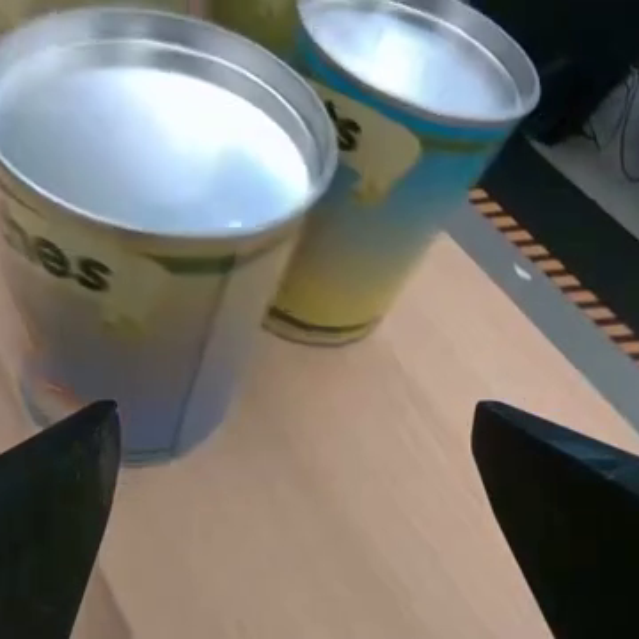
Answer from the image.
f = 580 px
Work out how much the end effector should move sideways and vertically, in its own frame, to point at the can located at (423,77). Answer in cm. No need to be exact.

Right: 3 cm, then up: 6 cm

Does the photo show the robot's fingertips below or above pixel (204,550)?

Above

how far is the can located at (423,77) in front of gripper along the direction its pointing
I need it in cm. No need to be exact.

~6 cm

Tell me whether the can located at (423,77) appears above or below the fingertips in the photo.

Above

